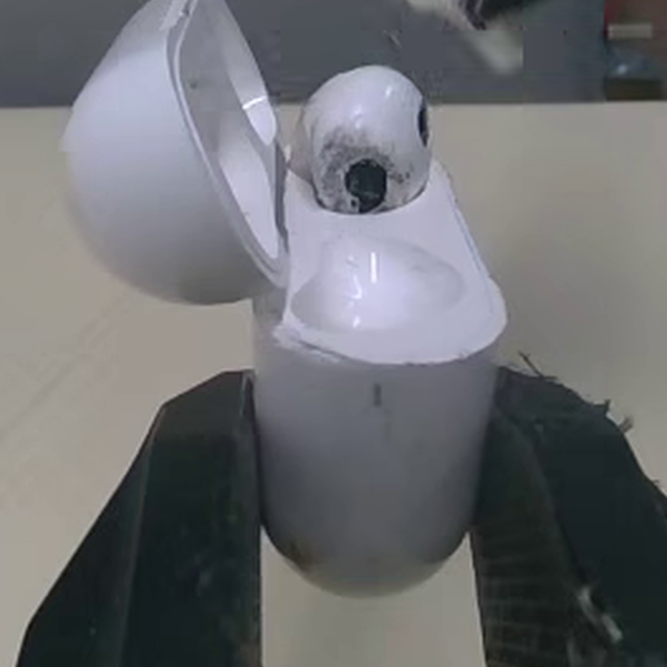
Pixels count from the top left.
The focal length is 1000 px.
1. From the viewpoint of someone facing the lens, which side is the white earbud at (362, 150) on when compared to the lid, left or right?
Left
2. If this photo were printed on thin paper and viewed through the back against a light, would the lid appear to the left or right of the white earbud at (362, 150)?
Right
